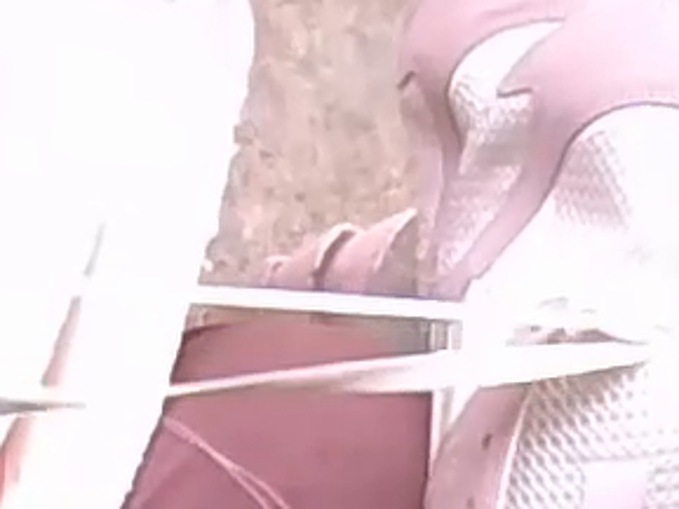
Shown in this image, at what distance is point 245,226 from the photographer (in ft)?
2.618

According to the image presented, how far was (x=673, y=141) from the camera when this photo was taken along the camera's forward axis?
336mm

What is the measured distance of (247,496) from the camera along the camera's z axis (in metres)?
0.362

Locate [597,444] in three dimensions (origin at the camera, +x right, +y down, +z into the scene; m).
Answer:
(0.064, 0.047, 0.333)

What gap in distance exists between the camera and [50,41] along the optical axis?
45.1cm

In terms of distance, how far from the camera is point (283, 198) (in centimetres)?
79.7

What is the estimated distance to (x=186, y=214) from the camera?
40.2 centimetres

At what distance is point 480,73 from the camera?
377mm

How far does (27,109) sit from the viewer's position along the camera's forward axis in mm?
460

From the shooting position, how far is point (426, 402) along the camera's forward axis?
1.245ft
